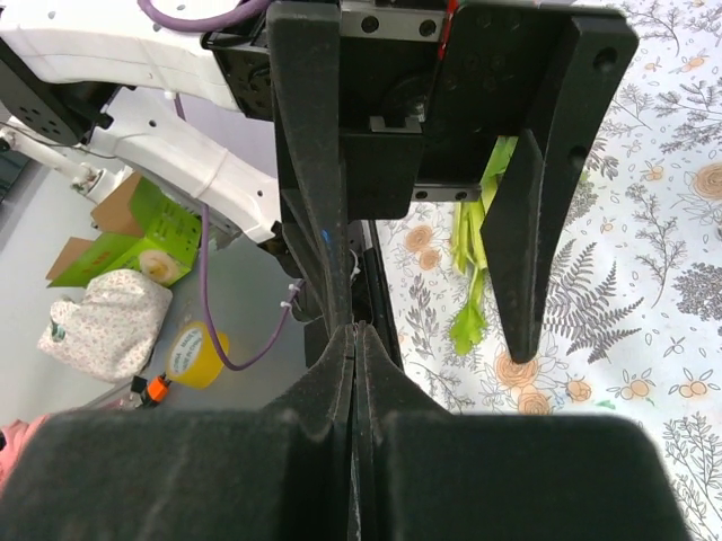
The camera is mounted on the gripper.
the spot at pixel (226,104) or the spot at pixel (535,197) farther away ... The spot at pixel (226,104)
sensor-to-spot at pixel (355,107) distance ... 17.1 centimeters
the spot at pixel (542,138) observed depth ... 15.9 centimeters
